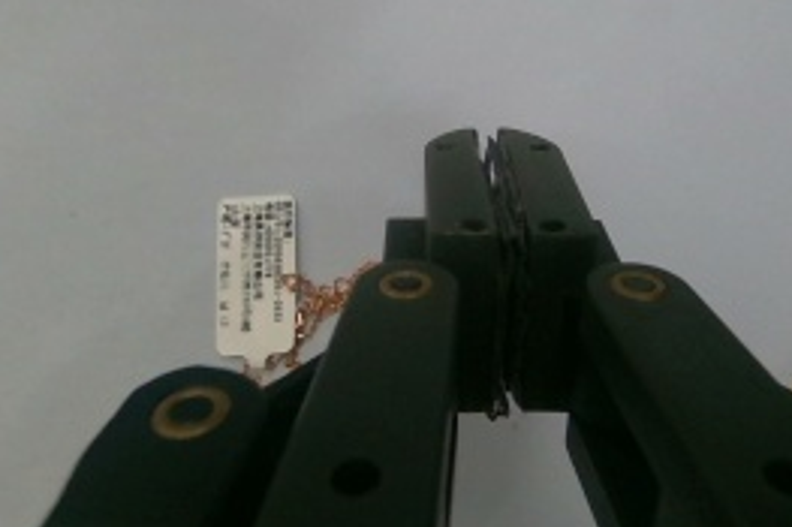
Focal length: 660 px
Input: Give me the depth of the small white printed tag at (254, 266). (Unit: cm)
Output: 13
